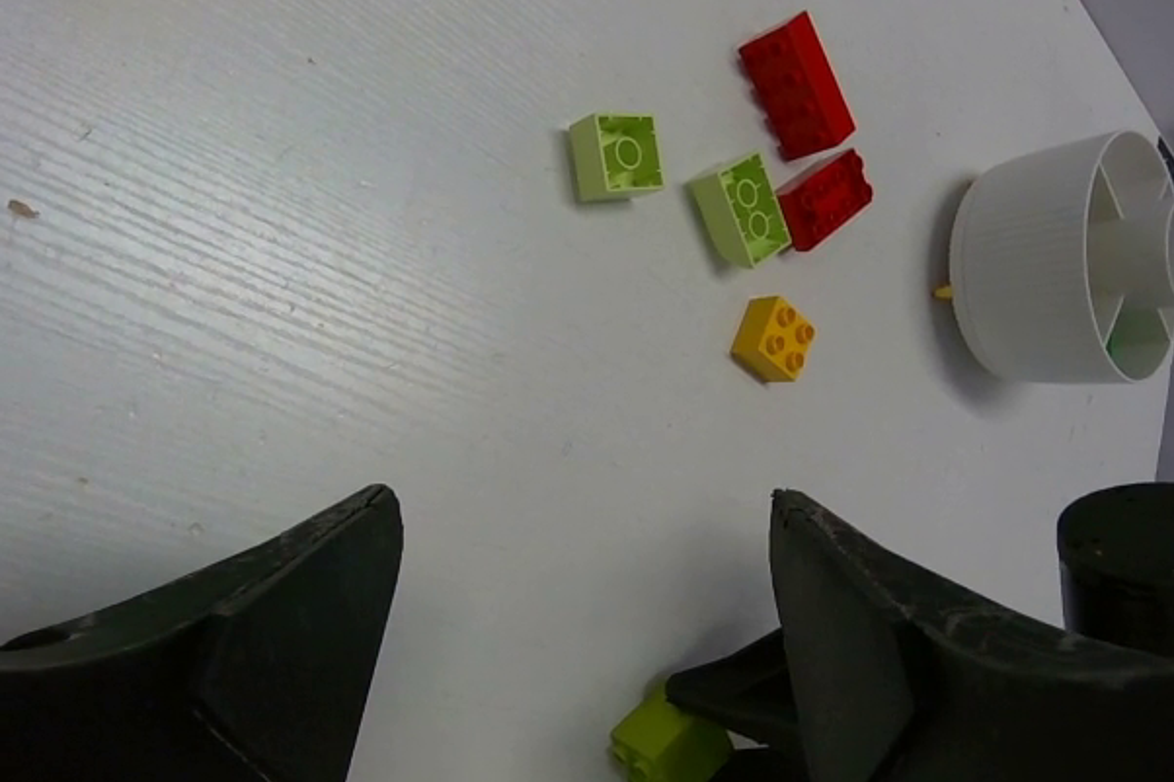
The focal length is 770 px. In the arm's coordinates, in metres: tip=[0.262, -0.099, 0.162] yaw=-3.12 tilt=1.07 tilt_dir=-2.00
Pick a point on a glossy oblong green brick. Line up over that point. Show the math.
Glossy oblong green brick: pixel (738, 207)
Going straight down, the gripper lands at: (327, 477)
Gap right in the picture ≈ 0.179 m
Gap up in the picture ≈ 0.123 m
Picture right, in the arm's axes = (cos(yaw), sin(yaw)) = (cos(-3.12), sin(-3.12)) = (-1.000, -0.022)
Picture up, in the arm's axes = (-sin(yaw), cos(yaw)) = (0.022, -1.000)
Move = gap right × picture right + gap up × picture up = 0.179 × (-1.000, -0.022) + 0.123 × (0.022, -1.000) = (-0.176, -0.127) m
Goal = tip + move = (0.262, -0.099) + (-0.176, -0.127) = (0.086, -0.226) m
Length of the move = √((-0.176)² + (-0.127)²) = 0.217 m
Lined up to begin with (within 0.02 m)? 0.217 ≥ 0.02, so no
